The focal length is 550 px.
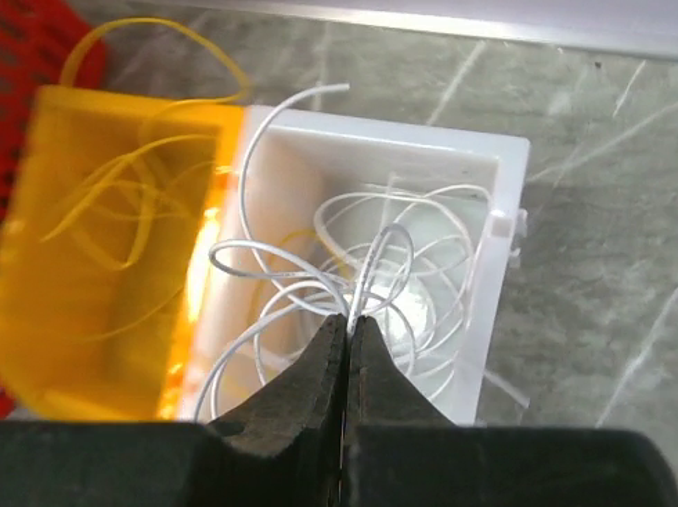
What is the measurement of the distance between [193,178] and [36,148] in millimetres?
83

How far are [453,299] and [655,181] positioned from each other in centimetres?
11.2

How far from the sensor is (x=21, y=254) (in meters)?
0.278

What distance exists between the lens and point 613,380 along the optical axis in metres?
0.247

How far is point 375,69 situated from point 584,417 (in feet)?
0.703

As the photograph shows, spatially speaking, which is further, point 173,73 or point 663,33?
point 173,73

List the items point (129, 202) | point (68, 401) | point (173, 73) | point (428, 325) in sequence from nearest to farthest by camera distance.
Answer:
point (428, 325)
point (68, 401)
point (129, 202)
point (173, 73)

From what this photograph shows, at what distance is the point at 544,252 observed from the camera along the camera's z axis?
265 mm

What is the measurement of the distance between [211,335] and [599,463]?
215 millimetres

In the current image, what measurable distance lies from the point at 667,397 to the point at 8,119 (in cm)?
36.1

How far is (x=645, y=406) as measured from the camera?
0.240 metres

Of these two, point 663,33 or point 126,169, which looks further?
point 126,169

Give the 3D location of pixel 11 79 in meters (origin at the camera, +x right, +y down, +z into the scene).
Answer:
(-0.174, -0.093, 0.299)

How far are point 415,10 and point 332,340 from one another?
241 mm

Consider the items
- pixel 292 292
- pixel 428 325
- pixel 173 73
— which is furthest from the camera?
pixel 173 73

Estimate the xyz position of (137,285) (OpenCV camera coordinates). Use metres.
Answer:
(-0.122, 0.020, 0.337)

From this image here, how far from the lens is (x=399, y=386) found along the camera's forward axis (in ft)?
0.309

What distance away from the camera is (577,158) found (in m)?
0.265

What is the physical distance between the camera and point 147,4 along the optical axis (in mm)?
369

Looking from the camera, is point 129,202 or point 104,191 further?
point 129,202

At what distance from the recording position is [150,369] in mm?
327

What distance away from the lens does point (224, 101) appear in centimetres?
33.8

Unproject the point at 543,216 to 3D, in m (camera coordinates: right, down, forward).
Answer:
(0.102, -0.019, 0.267)
